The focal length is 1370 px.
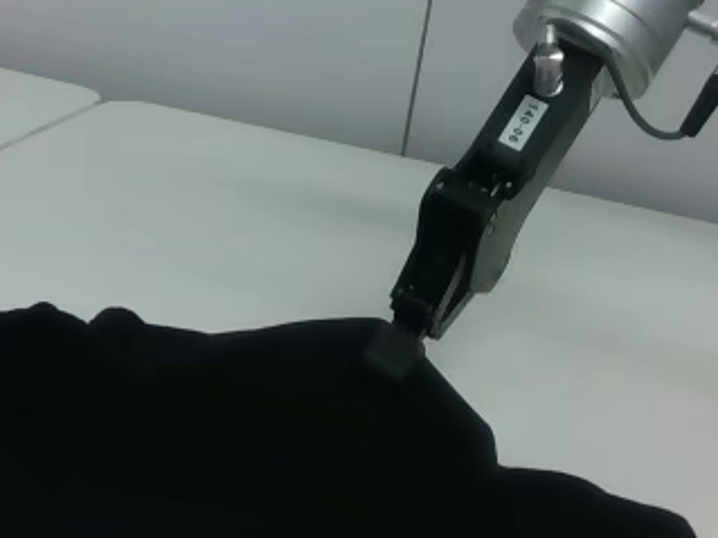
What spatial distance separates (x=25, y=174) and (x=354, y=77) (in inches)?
10.17

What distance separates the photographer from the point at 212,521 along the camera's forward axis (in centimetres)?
43.9

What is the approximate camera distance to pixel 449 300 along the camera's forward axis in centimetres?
52.0

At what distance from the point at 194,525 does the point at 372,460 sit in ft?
0.254

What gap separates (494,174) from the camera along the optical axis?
20.00 inches

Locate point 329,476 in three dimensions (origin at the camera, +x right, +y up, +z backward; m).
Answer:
(-0.010, -0.071, -0.476)

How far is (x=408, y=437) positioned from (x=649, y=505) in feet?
0.275

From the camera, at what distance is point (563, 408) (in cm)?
57.5

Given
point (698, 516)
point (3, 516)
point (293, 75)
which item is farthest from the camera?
point (293, 75)

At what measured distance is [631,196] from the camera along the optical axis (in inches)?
35.36

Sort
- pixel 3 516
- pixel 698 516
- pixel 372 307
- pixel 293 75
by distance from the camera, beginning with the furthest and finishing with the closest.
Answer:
1. pixel 293 75
2. pixel 372 307
3. pixel 698 516
4. pixel 3 516

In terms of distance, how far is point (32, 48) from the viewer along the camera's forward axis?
0.930m

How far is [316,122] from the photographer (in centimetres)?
91.4

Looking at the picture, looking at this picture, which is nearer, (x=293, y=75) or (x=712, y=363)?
(x=712, y=363)

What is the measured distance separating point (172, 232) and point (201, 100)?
10.14 inches

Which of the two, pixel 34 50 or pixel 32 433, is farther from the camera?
pixel 34 50

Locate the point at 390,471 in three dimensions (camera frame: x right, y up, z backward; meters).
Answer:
(0.011, -0.070, -0.481)

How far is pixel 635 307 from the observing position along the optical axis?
0.698m

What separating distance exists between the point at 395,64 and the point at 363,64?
2.1 cm

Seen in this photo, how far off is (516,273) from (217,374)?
236 mm

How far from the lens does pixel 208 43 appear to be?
2.980 feet

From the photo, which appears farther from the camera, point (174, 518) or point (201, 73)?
point (201, 73)

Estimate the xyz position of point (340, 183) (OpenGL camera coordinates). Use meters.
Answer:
(-0.010, 0.050, -0.808)
